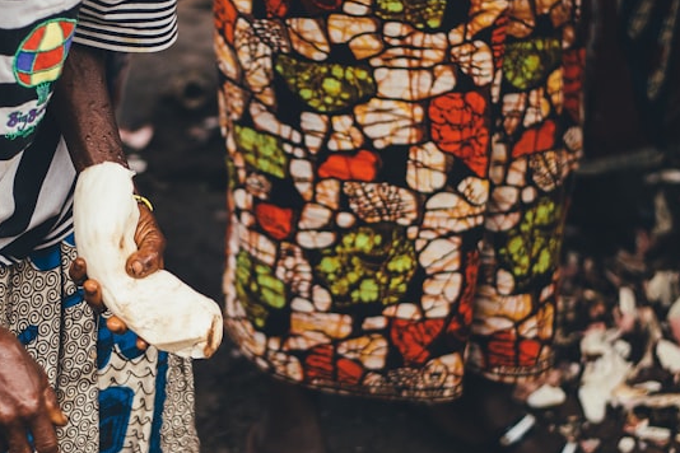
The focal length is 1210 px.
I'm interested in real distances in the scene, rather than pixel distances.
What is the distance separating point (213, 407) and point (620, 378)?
1082 millimetres

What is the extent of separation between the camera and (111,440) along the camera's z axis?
6.55 feet

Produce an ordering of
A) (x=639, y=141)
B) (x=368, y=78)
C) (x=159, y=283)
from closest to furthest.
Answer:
(x=159, y=283) → (x=368, y=78) → (x=639, y=141)

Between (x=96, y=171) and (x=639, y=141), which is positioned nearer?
(x=96, y=171)

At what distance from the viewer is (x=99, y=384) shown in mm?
1937

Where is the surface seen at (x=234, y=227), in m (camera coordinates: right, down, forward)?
(-0.22, 0.00, 2.58)

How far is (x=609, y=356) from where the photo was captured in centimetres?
336

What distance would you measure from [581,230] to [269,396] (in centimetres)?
144

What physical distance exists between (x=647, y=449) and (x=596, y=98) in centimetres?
106

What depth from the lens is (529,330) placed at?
2.71 meters

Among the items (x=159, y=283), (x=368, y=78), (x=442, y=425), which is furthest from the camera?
(x=442, y=425)

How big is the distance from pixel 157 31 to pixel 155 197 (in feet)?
7.20

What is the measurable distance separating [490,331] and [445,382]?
184 mm

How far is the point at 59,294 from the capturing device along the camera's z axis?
183 centimetres

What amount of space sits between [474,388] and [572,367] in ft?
1.66

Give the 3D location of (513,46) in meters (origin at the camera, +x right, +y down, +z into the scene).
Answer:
(0.34, -0.35, 2.41)

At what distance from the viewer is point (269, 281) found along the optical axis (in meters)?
2.53

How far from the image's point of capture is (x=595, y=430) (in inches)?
122

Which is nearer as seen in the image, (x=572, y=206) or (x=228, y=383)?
(x=228, y=383)

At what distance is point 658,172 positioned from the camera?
163 inches

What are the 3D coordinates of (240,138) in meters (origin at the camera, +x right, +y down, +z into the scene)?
(-0.20, -0.18, 2.45)

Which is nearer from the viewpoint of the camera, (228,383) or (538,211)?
(538,211)

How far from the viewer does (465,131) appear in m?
2.35
